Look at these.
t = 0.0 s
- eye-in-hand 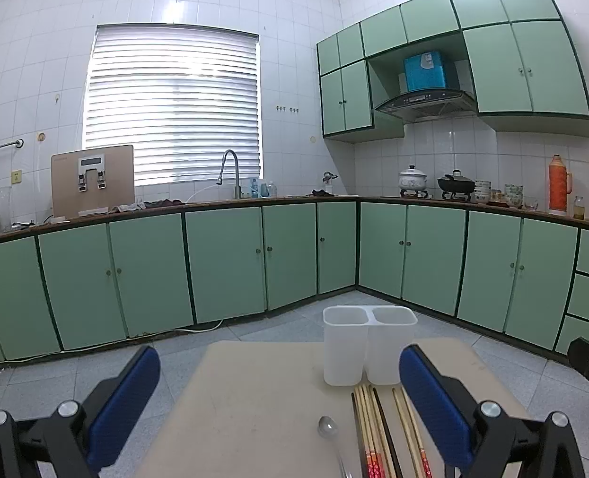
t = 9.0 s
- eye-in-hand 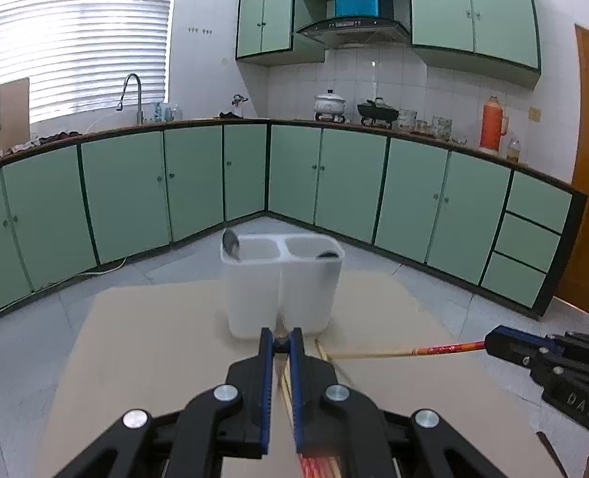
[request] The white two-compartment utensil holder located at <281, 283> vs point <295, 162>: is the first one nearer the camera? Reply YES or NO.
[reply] YES
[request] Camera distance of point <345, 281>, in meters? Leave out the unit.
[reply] 0.54
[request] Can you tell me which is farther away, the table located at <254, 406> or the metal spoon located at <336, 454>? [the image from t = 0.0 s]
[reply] table
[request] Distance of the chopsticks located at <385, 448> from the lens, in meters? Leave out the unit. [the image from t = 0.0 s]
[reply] 0.29
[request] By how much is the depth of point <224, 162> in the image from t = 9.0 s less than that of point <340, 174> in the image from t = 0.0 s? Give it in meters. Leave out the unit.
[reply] 1.01
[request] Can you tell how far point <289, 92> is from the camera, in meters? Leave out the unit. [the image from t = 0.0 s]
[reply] 2.46
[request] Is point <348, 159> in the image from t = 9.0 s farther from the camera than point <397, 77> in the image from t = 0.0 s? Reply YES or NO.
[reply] NO
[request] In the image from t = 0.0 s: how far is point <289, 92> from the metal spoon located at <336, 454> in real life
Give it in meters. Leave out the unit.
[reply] 2.71
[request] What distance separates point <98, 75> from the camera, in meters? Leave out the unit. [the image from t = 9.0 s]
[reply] 1.41
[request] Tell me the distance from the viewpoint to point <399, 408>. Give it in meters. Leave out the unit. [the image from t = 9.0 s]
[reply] 0.28
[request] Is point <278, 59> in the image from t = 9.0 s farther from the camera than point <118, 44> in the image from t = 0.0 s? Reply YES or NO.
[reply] YES
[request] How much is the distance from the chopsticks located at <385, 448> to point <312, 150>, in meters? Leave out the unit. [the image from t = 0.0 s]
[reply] 2.63
